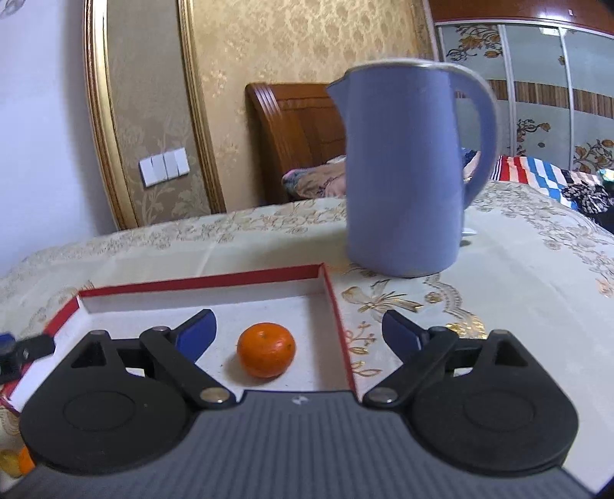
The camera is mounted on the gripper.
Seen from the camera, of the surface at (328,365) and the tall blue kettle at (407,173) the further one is the tall blue kettle at (407,173).
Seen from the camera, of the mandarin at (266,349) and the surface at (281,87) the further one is the surface at (281,87).
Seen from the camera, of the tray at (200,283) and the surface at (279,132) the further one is the surface at (279,132).
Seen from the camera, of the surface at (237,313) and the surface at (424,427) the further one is the surface at (237,313).
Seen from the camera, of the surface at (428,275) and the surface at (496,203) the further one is the surface at (496,203).
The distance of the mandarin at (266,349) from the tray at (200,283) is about thirteen centimetres.
